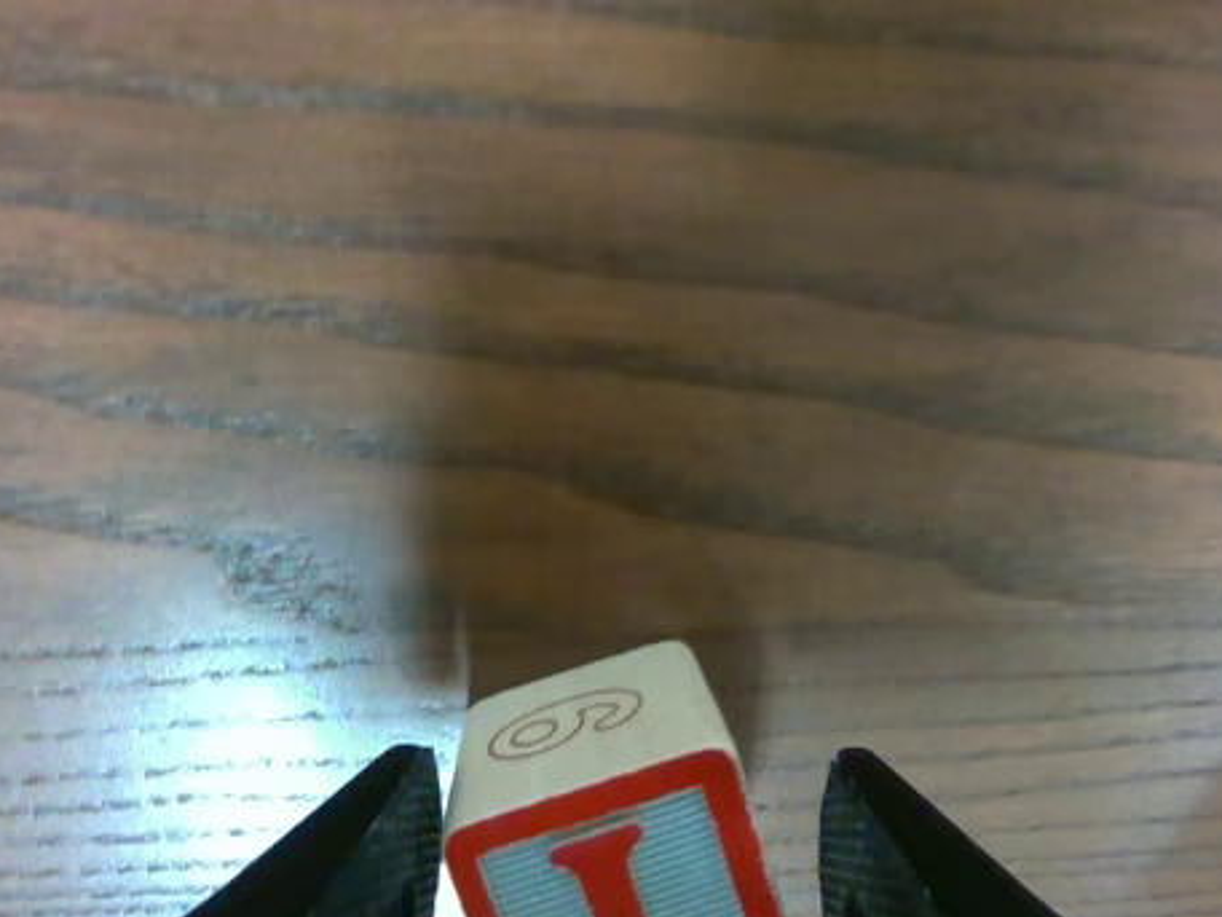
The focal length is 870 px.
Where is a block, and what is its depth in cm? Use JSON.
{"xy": [601, 845], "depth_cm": 8.2}
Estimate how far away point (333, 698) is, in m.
0.110
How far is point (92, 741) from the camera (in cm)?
10.8
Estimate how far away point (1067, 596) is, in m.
0.117
